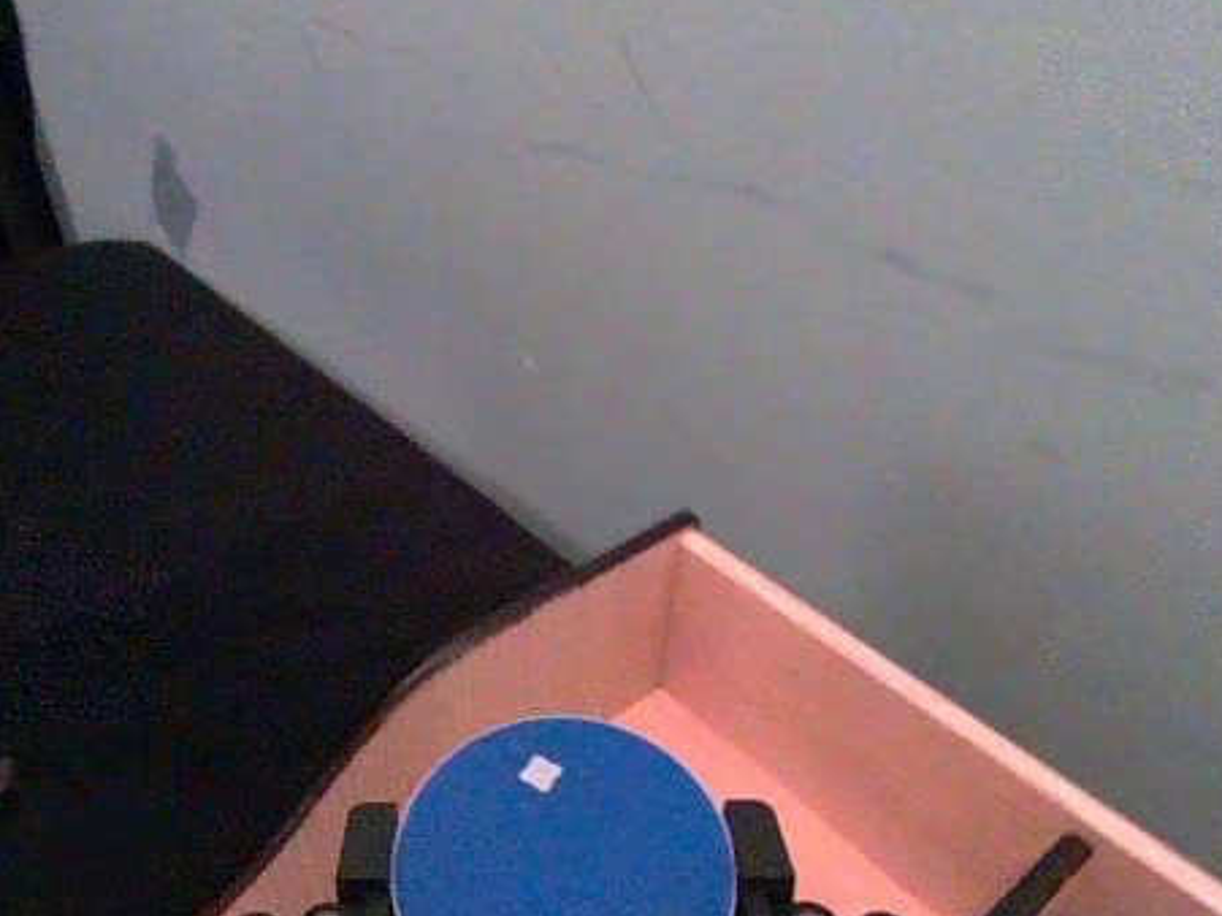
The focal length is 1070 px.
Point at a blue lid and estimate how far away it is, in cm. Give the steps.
Pixel: (564, 873)
Endpoints: (391, 878), (732, 878)
Span in pixels = 732 - 391 = 341 px
Real span: about 4.5 cm
Distance = focal length * real span / span in pixels = 1070 * 4.5 / 341 = 14.1 cm
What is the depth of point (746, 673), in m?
0.259
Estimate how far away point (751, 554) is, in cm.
38.2
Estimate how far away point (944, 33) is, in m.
0.253
